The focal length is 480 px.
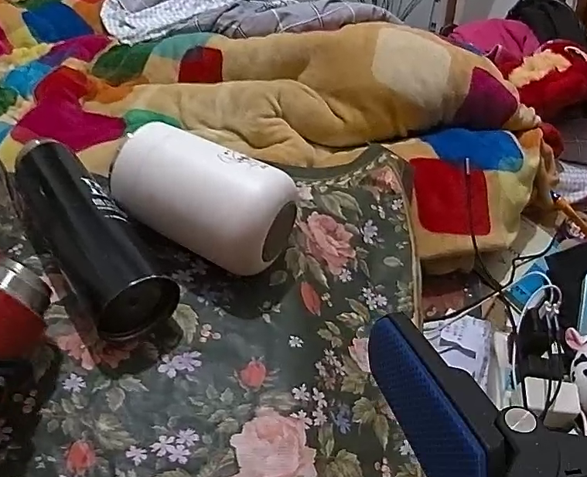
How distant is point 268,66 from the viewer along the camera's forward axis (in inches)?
29.26

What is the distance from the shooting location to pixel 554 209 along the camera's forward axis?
2.617 feet

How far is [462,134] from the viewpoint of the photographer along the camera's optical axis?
0.690 m

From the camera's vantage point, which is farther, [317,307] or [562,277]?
[562,277]

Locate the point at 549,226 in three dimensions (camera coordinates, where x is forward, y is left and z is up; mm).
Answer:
(800, -483, 8)

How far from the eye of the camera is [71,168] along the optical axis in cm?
35.4

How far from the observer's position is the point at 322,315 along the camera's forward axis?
0.373 metres

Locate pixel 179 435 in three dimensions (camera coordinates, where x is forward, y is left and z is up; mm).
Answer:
(277, 65, -125)

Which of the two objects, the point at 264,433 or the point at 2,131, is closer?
the point at 264,433

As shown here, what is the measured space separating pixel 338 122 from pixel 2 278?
53.2 centimetres

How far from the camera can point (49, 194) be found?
33.6 cm

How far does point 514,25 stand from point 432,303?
102.1 centimetres

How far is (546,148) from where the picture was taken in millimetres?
765

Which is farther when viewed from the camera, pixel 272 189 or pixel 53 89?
pixel 53 89

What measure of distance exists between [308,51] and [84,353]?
1.914 ft

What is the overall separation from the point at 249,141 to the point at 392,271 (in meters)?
0.326

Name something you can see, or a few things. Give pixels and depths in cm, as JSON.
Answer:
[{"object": "red cup", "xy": [1, 304], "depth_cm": 24.4}, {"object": "quilt", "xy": [179, 76], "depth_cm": 79.3}]

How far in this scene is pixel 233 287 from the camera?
36.5cm
